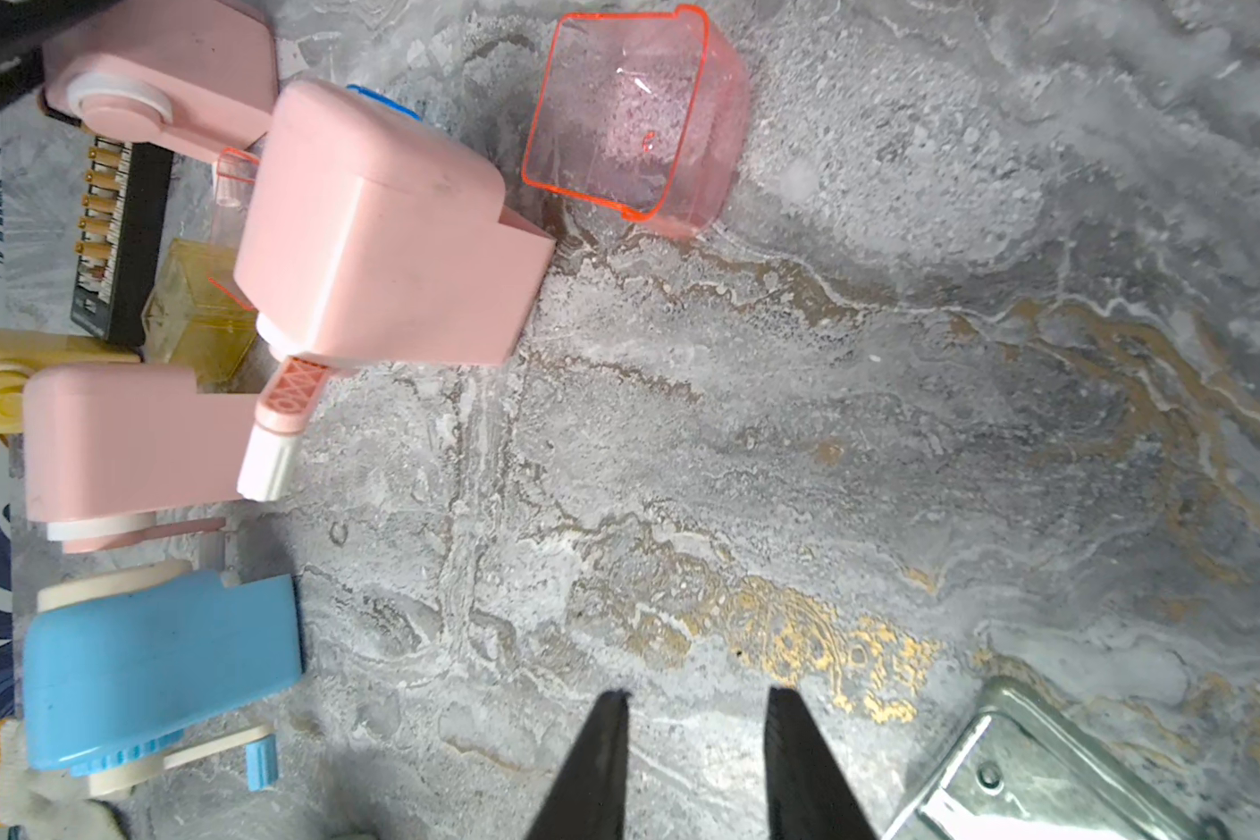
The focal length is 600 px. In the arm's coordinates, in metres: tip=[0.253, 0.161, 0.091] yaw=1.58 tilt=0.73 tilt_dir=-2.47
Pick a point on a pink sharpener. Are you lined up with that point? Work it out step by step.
Pink sharpener: pixel (391, 266)
Where the gripper would land if lowered vertically: (848, 604)
Gap right in the image ≈ -0.112 m
Gap up in the image ≈ 0.088 m
Image right, in the arm's axes = (cos(yaw), sin(yaw)) = (cos(1.58), sin(1.58)) = (-0.009, 1.000)
Image up, in the arm's axes = (-sin(yaw), cos(yaw)) = (-1.000, -0.009)
Move = gap right × image right + gap up × image up = -0.112 × (-0.009, 1.000) + 0.088 × (-1.000, -0.009) = (-0.087, -0.113) m
Goal = tip + move = (0.253, 0.161) + (-0.087, -0.113) = (0.166, 0.048) m
Length of the move = √((-0.087)² + (-0.113)²) = 0.143 m
Lined up (within 0.02 m)? 0.143 ≥ 0.02, so no
